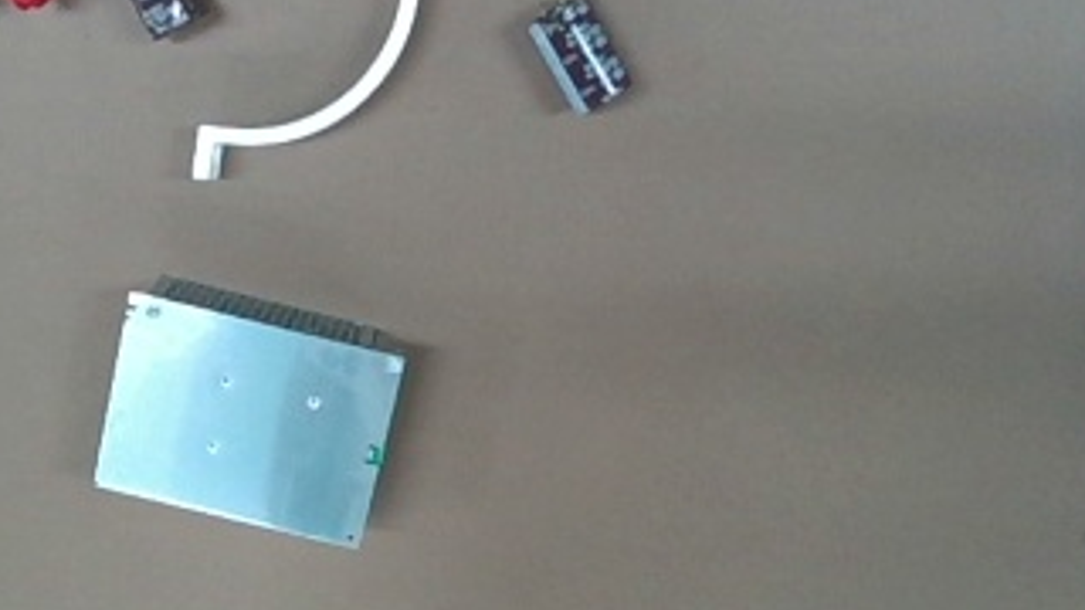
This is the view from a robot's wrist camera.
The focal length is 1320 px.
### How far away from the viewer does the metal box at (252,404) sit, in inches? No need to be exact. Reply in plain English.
Its depth is about 24 inches.

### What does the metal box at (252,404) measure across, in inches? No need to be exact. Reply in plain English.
About 5 inches, judging by the image.

